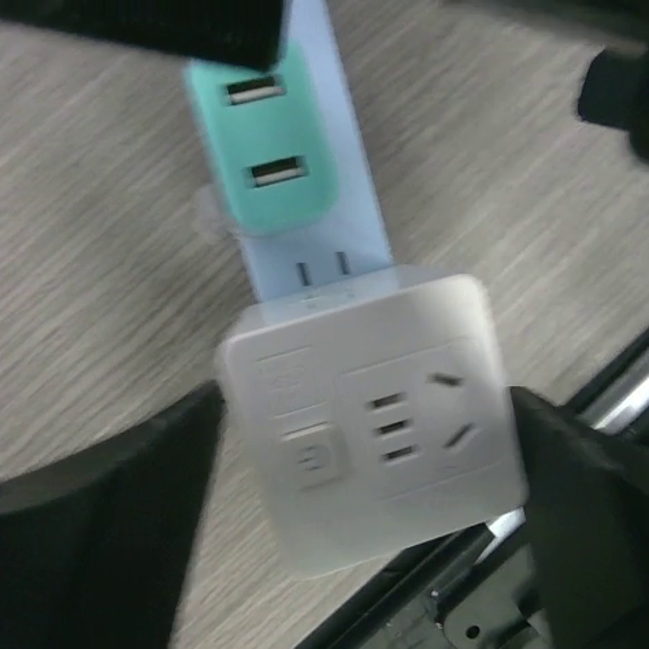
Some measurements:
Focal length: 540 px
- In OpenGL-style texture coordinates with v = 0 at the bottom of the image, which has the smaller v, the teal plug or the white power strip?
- The white power strip.
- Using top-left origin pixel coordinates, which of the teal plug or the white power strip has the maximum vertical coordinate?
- The white power strip.
